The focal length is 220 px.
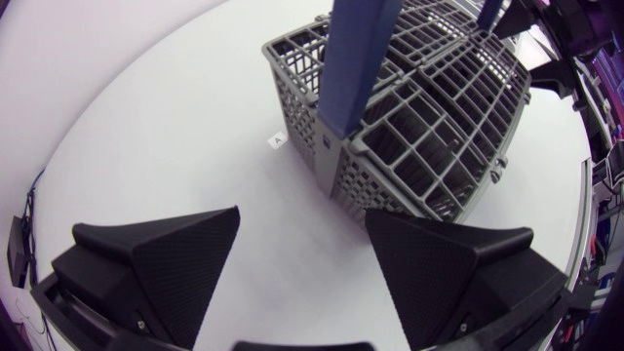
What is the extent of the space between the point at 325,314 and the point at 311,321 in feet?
0.046

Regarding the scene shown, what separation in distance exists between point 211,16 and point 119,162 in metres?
0.337

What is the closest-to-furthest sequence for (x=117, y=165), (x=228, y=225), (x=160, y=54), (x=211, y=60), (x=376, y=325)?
(x=228, y=225)
(x=376, y=325)
(x=117, y=165)
(x=211, y=60)
(x=160, y=54)

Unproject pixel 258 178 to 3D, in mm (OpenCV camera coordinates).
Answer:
(-44, 20, 217)

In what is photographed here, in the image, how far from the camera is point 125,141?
9.73 inches

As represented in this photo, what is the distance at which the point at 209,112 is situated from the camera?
0.835 feet

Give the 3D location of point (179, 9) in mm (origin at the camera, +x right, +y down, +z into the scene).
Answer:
(-259, -316, 332)

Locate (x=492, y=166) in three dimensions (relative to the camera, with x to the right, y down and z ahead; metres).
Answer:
(0.105, 0.004, 0.089)

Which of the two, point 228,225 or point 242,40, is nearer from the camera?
point 228,225

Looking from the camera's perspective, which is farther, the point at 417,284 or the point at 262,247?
the point at 262,247

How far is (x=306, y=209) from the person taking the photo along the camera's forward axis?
0.203m

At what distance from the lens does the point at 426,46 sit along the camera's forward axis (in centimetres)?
11.9

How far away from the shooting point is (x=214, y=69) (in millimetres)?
286

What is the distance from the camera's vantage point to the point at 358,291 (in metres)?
0.169

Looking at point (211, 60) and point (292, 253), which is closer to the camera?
point (292, 253)

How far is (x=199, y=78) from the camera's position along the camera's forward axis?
0.282 metres

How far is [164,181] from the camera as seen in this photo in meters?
0.220

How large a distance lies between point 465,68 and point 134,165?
364 millimetres

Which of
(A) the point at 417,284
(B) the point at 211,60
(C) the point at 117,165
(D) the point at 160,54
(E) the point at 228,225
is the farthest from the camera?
(D) the point at 160,54

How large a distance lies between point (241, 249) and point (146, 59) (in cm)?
39.8

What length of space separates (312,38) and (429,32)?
3.62 inches

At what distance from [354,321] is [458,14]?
29.8 cm

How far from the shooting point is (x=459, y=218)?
3.29 inches
